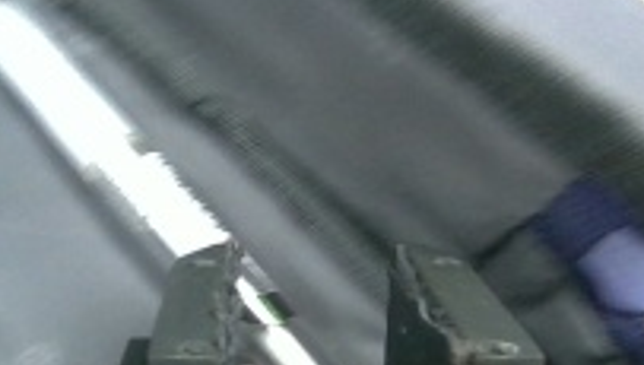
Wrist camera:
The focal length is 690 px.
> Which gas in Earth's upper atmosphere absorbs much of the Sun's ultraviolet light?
Ozone absorbs much of the Sun's ultraviolet light.
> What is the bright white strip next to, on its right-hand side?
It is next to a grey, fabric-like surface with a ridged line along it.
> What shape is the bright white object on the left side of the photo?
It is a long, straight, narrow strip.
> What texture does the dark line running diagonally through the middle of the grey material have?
Ridged, with fine repeated lines
> Taking depth into account, what's the distance between the spot at (198, 30) and the spot seen at (112, 157)? Answer in centimetres. Just the number.
3.1
> distance camera the spot seen at (112, 157)
Answer in centimetres. Just the number.
12.5
> is the spot at (553, 119) nearer to camera compared to the spot at (191, 61)
yes
